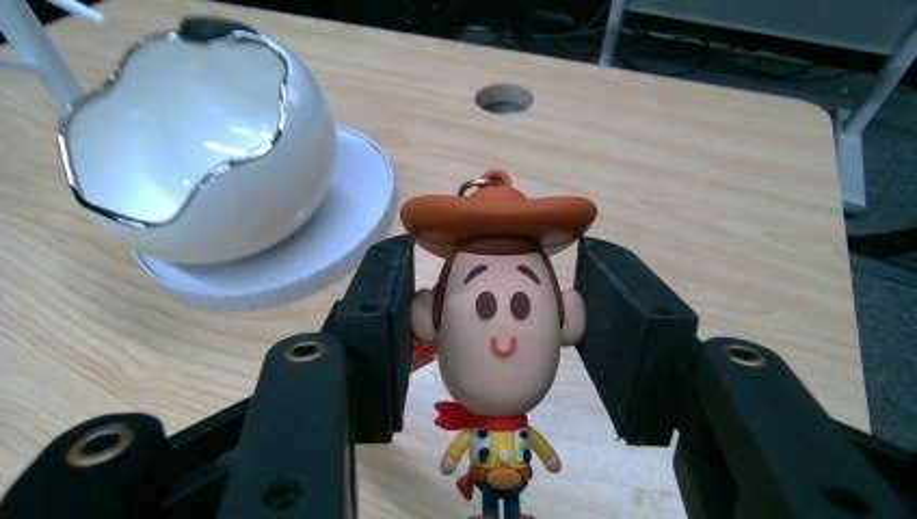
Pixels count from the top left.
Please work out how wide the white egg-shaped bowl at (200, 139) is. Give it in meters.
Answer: Approx. 0.122 m
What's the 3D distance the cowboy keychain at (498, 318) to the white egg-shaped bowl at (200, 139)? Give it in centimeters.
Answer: Approx. 28.3 cm
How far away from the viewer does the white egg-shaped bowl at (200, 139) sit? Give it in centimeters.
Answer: Approx. 29.6 cm
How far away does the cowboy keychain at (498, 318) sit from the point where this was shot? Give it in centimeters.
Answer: Approx. 8.8 cm
